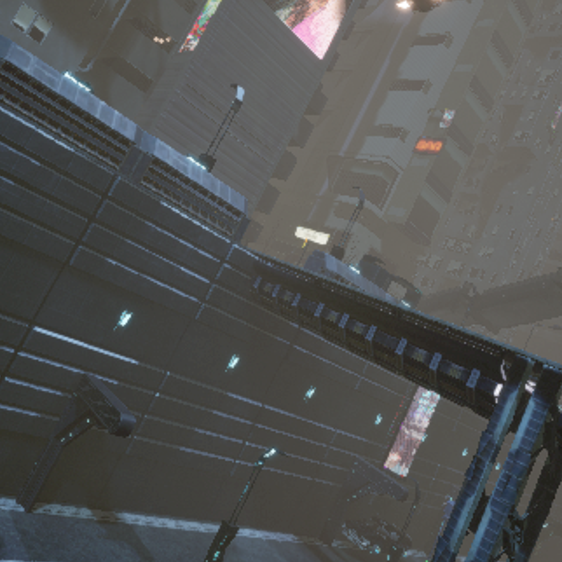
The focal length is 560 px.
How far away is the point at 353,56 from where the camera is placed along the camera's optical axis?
6817cm

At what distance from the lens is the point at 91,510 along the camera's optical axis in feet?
76.0

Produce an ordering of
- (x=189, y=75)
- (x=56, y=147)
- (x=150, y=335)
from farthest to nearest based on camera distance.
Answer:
(x=189, y=75), (x=150, y=335), (x=56, y=147)

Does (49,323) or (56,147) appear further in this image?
(49,323)

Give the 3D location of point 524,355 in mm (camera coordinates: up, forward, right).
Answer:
(-1994, 16046, 6870)

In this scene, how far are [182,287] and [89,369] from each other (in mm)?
4630

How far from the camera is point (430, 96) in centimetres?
5934

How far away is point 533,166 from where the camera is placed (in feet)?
227

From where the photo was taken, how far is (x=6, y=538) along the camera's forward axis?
61.3ft

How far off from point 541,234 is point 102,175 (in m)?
65.9

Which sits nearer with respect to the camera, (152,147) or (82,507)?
(152,147)

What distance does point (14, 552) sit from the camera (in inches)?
719

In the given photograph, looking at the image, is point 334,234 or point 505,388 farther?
point 334,234

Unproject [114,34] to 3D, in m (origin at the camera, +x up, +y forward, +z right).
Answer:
(14.79, 31.83, -9.93)

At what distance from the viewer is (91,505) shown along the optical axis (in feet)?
77.4

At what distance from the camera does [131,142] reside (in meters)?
20.5

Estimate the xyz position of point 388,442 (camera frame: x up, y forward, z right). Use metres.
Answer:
(-9.46, 34.82, 6.45)

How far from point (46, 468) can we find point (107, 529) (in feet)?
11.7

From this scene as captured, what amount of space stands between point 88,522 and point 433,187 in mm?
47898

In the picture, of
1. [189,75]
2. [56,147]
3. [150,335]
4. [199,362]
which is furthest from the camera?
[189,75]

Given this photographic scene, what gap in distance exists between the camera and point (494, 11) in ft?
195

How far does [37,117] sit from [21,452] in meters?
11.9

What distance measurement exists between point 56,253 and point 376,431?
22.5 metres
